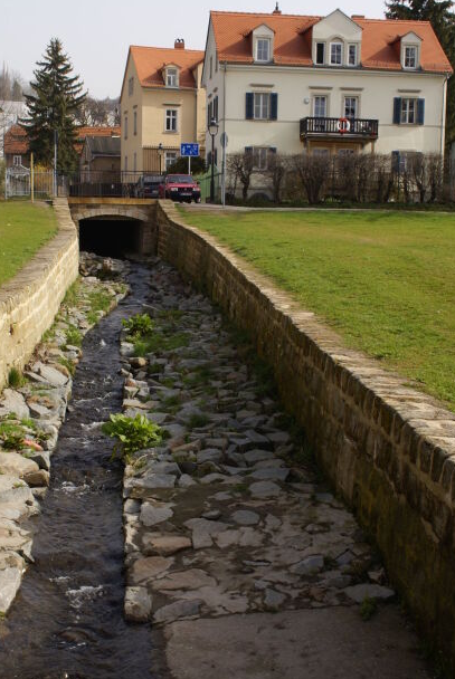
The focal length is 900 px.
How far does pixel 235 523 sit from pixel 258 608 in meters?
1.46

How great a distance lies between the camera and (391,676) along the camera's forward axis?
4933mm

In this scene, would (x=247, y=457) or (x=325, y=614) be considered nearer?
(x=325, y=614)

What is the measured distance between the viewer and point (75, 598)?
6191mm

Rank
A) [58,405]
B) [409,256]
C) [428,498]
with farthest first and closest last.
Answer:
[409,256] > [58,405] > [428,498]

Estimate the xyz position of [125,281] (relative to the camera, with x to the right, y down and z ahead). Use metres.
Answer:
(-3.04, -1.72, 26.99)

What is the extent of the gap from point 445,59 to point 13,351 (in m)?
42.6

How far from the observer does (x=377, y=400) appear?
6.40 metres

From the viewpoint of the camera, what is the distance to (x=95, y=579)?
21.4ft

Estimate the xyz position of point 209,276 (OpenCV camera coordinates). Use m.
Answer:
(-0.39, -1.36, 19.53)

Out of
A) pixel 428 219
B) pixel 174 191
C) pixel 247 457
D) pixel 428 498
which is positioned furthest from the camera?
pixel 174 191

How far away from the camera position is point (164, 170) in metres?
55.8

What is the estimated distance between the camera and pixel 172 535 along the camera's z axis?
7118 millimetres

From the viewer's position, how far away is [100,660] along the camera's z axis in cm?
533

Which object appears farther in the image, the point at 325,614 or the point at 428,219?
the point at 428,219

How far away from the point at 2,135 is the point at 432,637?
77.1m

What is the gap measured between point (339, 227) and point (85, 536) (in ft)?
59.9

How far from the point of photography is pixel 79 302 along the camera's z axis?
21.0 m

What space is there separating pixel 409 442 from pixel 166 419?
521 cm

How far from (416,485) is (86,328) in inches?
516

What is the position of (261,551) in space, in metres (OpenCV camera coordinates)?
(0.25, 1.59, 6.75)

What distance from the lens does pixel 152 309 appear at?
20359 millimetres
